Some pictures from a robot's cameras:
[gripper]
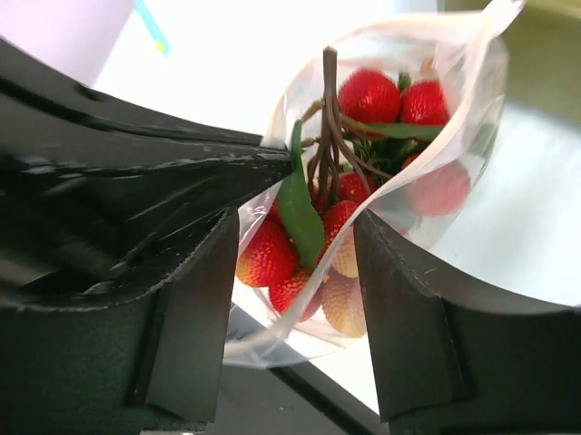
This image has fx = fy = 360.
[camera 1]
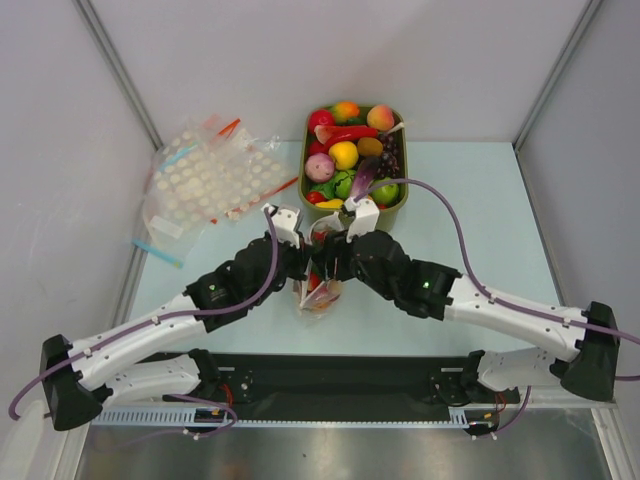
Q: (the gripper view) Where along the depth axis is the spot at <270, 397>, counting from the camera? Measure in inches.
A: The estimated depth of the spot at <270, 397> from the camera is 14.8in.
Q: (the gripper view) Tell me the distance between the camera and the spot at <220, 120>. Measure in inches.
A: Measured from the camera, the spot at <220, 120> is 20.8in away.
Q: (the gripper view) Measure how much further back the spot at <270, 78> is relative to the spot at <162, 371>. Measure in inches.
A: Subtracting the depth of the spot at <162, 371> from that of the spot at <270, 78> gives 17.4in.
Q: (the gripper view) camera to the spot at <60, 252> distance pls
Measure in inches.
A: Judging by eye, the spot at <60, 252> is 3.9in from the camera.
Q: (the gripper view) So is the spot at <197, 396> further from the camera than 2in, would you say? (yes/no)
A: Yes.
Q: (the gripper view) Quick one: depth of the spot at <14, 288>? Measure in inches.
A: The spot at <14, 288> sits 3.6in from the camera.
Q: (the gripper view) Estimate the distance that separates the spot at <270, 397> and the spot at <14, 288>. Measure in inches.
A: A straight line from the spot at <270, 397> to the spot at <14, 288> would be 13.2in long.
